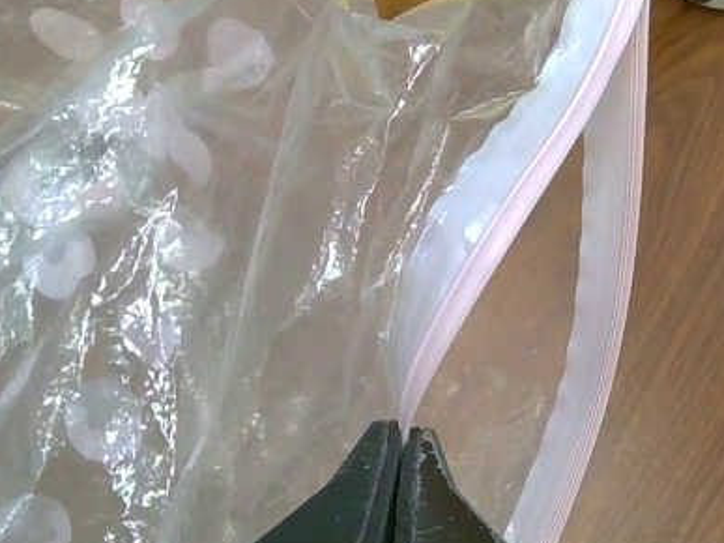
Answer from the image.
Depth of the spot at pixel (75, 100) from the viewer? 13.8 in.
Distance from the spot at pixel (107, 478) to the spot at pixel (94, 186)? 5.0 in.
Can you tell how far the spot at pixel (107, 478) is from the camera? 11.8 in.
Check: the spot at pixel (94, 186) nearer than 20 in to camera? Yes.
Camera-to-spot at pixel (535, 356) range? 13.1 in.
what is distance between the spot at pixel (75, 100) and the spot at pixel (535, 356) 9.5 in.
need distance the spot at pixel (43, 145) to the spot at pixel (279, 253) 4.5 in.
What's the range from the camera to the spot at pixel (507, 287)? 13.6 in.
